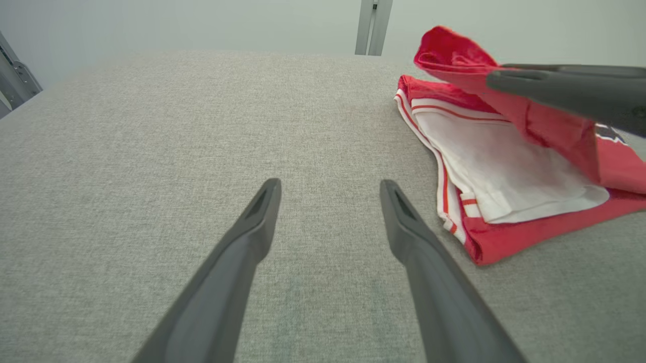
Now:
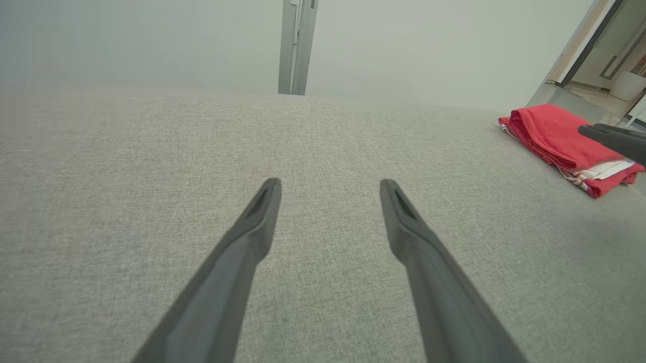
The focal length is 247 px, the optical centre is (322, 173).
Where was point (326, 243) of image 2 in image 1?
[418, 162]
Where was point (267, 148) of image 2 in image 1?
[361, 92]
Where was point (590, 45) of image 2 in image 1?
out of view
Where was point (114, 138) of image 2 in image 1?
[242, 82]
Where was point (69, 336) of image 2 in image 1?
[239, 197]
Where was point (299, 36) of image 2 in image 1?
out of view
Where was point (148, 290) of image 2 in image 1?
[287, 176]
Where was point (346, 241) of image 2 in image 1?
[436, 163]
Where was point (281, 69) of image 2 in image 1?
[359, 35]
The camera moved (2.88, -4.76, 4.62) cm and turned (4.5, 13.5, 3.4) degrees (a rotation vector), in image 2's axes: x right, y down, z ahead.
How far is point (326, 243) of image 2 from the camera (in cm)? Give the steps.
Match in image 1: (418, 162)
Lens distortion: small
With the camera's turn undone = (418, 162) rotated by (-4.5, -13.5, -3.4) degrees = (355, 178)
Shift in y = 178 - 243 = -65 px
Pixels from centre = 178 - 173 = 5 px
Depth = (focal length * move down - pixels from centre * move ahead) / shift = (247 * (-4.76) - 5 * 4.62) / (-65) = (-1175.72 - 23.1) / (-65) = -1198.82 / (-65) = 18.4 cm
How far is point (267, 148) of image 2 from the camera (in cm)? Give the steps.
Match in image 1: (361, 92)
Lens distortion: small
With the camera's turn undone = (361, 92) rotated by (-4.5, -13.5, -3.4) degrees = (298, 113)
Shift in y = 113 - 148 = -35 px
Pixels from centre = 113 - 173 = -60 px
Depth = (focal length * move down - pixels from centre * move ahead) / shift = (247 * (-4.76) - (-60) * 4.62) / (-35) = (-1175.72 - (-277.2)) / (-35) = -898.52 / (-35) = 25.7 cm
